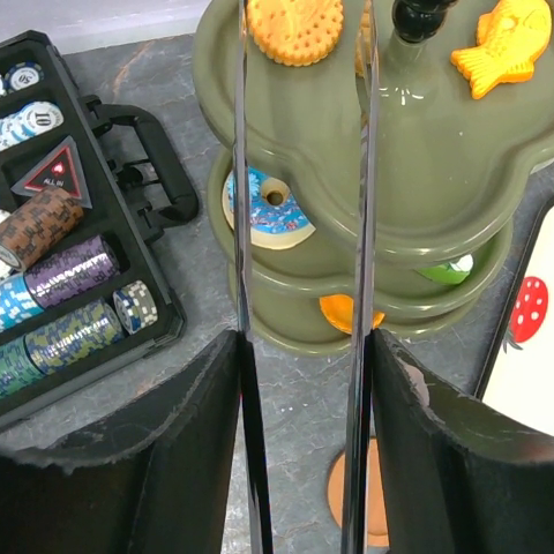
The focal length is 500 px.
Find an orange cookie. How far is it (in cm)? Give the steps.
Position in the image: (294, 25)
Edges: (251, 33), (341, 33)
Size in pixels = 341 - 251 = 90 px
True size: about 4.5 cm
Distance = focal length * true size / size in pixels = 500 * 4.5 / 90 = 25.0 cm
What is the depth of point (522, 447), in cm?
6.6
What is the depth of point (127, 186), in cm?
46.3
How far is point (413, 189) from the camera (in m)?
0.239
